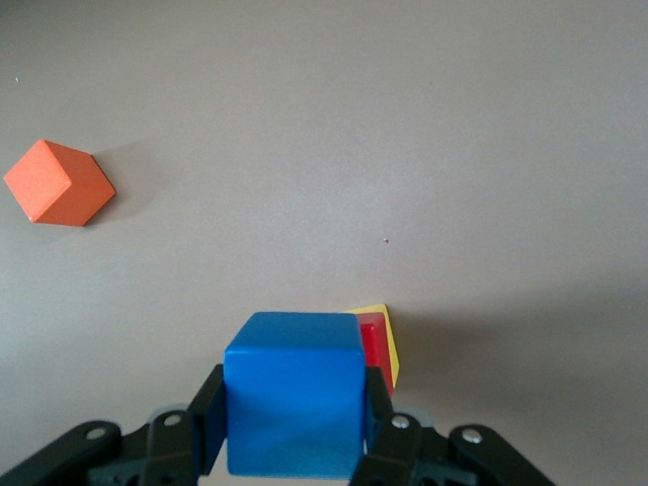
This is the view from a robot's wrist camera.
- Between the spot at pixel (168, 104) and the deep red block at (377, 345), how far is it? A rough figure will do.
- Just about 29 cm.
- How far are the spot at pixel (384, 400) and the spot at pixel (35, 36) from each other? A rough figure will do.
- Around 48 cm.
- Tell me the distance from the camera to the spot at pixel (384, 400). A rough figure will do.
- It's 13 cm away.
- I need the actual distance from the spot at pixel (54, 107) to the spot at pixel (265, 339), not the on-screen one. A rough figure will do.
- Close to 38 cm.
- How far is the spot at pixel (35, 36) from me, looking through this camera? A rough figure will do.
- It's 39 cm away.
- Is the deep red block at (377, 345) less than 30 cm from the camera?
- yes
